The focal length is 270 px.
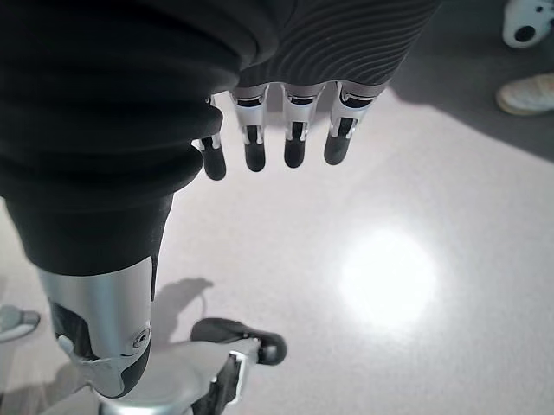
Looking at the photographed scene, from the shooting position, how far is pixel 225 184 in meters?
0.624

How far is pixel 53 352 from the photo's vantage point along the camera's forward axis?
0.595 meters

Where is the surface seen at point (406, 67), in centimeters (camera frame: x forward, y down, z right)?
(63.7, -34.2, 31.7)

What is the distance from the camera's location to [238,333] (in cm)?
53.8

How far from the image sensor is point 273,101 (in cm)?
65.9

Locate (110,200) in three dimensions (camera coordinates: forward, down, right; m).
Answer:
(0.055, -0.002, -0.034)

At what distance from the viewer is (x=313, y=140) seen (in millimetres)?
623

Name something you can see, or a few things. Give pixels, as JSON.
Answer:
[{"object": "floor", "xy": [389, 277]}]

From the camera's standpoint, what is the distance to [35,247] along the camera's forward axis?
0.059 meters

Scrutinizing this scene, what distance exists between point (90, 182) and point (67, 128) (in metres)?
0.011

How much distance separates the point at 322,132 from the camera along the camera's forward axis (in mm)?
625

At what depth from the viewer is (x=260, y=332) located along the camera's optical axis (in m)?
0.542
